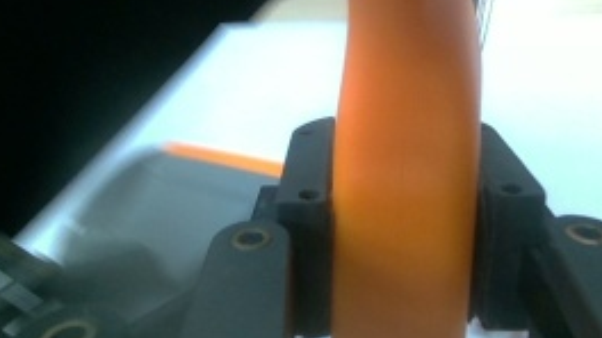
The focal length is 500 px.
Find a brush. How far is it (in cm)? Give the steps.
Pixel: (407, 129)
Opposite edges: (336, 129), (479, 124)
Size in the image = sqrt((479 - 336)^2 + (129 - 124)^2) = 143 px
True size: about 2.3 cm
Depth = focal length * true size / size in the image = 500 * 2.3 / 143 = 8.0 cm
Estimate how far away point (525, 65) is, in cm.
34.5
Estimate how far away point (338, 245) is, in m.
0.080
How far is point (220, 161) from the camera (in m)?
0.412
